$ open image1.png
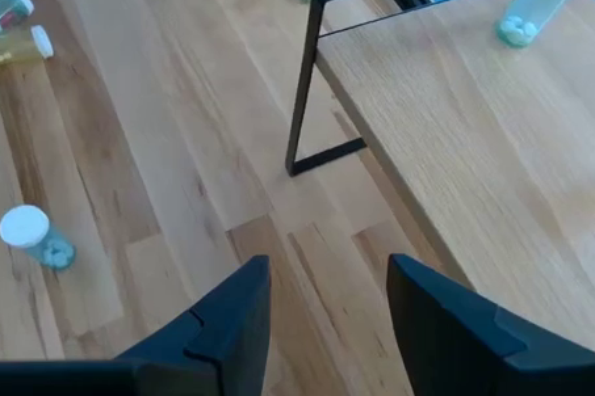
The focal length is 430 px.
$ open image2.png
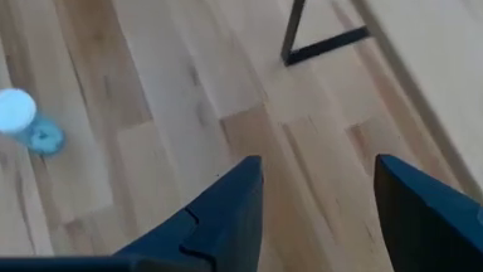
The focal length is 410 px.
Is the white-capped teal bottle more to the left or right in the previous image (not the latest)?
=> right
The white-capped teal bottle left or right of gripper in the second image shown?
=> left
